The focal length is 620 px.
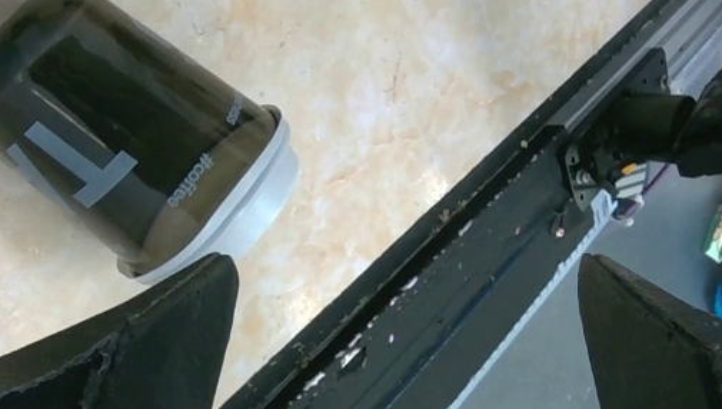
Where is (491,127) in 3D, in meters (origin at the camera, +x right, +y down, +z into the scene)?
(0.098, -0.057, 0.456)

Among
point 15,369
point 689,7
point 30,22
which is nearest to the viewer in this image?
point 15,369

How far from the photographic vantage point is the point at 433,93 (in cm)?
41.0

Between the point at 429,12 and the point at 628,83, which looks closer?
the point at 429,12

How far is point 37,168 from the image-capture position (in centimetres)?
21.7

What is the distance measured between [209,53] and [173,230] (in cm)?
11.6

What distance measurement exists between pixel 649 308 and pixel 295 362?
0.296 metres

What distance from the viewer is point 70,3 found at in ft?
0.712

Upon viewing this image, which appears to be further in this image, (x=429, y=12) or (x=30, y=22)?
(x=429, y=12)

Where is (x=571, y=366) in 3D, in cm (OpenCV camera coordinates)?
(20.5, 15.8, 58.9)

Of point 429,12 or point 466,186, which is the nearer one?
point 429,12

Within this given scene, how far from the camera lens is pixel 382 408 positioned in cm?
42.6

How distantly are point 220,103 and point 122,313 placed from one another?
0.444 feet

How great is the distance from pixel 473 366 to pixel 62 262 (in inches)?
12.55

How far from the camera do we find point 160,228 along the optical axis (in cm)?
22.1

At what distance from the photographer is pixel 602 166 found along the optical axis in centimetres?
54.7

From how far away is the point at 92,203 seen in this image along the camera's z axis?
21.9cm

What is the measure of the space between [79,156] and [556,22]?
1.298 feet

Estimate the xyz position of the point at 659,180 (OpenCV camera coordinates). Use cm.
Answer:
(32.7, -2.6, 65.2)

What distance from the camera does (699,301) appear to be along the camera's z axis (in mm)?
798

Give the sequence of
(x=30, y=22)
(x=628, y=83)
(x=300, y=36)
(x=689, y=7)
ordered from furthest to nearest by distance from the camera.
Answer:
(x=689, y=7), (x=628, y=83), (x=300, y=36), (x=30, y=22)

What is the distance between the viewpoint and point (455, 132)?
430 millimetres

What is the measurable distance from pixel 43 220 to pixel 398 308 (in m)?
0.229
